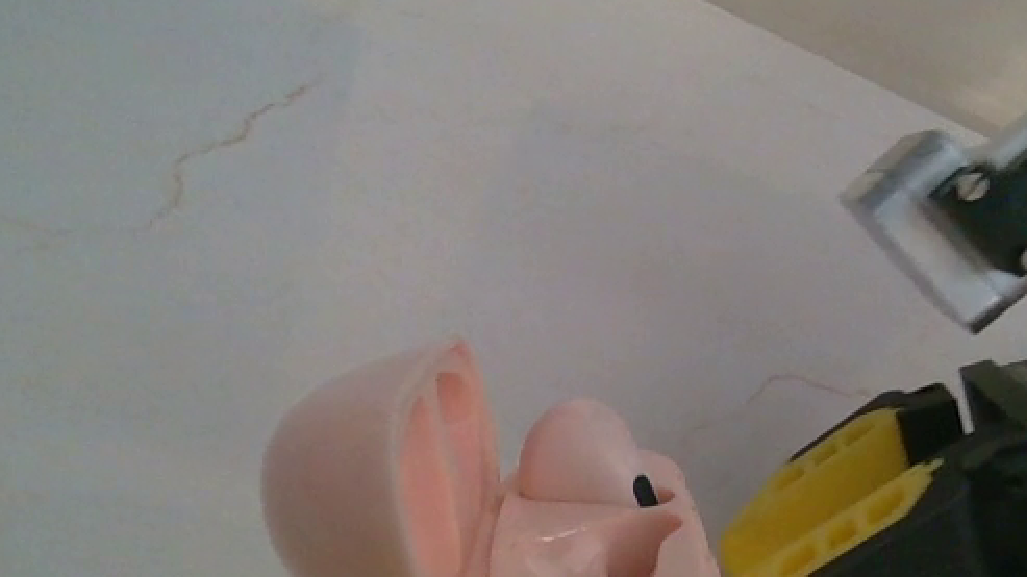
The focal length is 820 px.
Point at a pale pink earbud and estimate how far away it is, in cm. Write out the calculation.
Position in the image: (580, 453)
Endpoints: (524, 448), (641, 454)
Apparent size = sqrt((641 - 524)^2 + (454 - 448)^2) = 117 px
Physical size: about 1.2 cm
Depth = focal length * physical size / apparent size = 820 * 1.2 / 117 = 8.4 cm
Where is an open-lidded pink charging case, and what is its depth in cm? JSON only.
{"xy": [398, 525], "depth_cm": 6.5}
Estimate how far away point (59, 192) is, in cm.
23.4
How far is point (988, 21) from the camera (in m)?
0.54
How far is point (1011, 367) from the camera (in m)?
0.21
